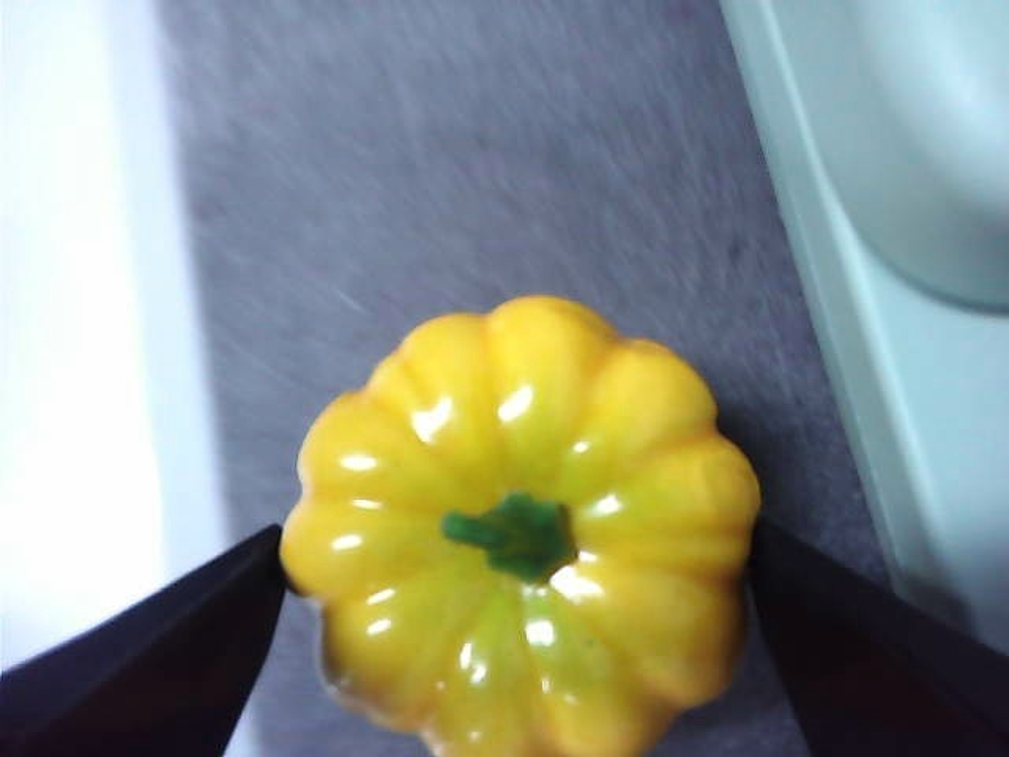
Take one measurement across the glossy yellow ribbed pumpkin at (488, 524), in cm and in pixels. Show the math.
Real size: about 6.6 cm
Endpoints: (299, 501), (745, 557)
Size in pixels = sqrt((745 - 299)^2 + (557 - 501)^2) = 450 px
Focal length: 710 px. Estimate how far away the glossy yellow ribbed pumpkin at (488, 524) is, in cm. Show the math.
Distance = focal length * real size / size in pixels = 710 * 6.6 / 450 = 10.4 cm
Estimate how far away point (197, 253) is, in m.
0.20
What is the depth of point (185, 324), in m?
0.20
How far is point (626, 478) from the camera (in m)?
0.10
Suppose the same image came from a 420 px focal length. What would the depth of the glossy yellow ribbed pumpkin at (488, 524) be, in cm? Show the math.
Distance = focal length * real size / size in pixels = 420 * 6.6 / 450 = 6.2 cm
